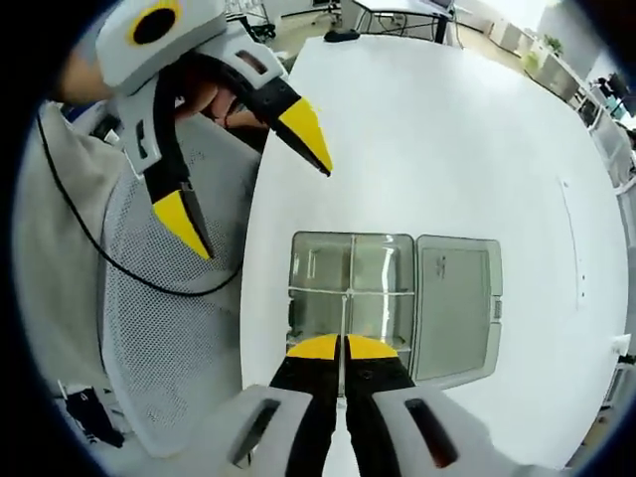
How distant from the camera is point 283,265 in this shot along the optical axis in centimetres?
24.3

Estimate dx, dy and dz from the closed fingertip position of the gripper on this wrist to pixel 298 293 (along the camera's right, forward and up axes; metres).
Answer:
(-0.046, 0.084, 0.003)

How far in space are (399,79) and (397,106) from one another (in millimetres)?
107

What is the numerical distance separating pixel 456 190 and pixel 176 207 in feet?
0.99

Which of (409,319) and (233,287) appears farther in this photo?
(233,287)

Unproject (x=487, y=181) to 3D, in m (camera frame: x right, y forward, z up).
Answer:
(0.231, 0.241, 0.092)

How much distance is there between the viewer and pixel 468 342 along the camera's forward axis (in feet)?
0.57

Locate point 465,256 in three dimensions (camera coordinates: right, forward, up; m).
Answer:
(0.146, 0.197, -0.015)

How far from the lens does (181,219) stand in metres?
0.10

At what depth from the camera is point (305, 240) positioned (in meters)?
0.21

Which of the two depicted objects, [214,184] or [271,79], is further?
[214,184]

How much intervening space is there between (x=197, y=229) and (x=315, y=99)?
32.3cm

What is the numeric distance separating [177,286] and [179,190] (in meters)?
0.18

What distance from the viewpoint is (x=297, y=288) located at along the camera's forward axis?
21.4 centimetres

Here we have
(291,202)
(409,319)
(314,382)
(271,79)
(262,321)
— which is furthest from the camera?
(291,202)

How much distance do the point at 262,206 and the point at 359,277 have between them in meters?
0.15

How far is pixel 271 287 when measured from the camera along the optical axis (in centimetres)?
23.8

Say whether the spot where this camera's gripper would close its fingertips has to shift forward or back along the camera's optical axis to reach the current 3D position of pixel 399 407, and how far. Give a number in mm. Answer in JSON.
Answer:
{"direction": "back", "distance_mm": 79}

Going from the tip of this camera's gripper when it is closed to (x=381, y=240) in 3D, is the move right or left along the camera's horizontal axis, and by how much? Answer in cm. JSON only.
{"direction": "right", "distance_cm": 3.8}

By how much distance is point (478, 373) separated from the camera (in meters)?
0.16

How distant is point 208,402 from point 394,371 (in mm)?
285

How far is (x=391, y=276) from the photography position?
0.736 feet

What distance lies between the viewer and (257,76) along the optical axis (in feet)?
0.29

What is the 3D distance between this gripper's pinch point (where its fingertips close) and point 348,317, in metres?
0.10

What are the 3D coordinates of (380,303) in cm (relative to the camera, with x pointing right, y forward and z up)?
(5.2, 21.9, -6.6)

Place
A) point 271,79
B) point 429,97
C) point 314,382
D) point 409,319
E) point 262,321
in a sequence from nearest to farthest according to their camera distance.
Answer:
point 314,382
point 271,79
point 409,319
point 262,321
point 429,97
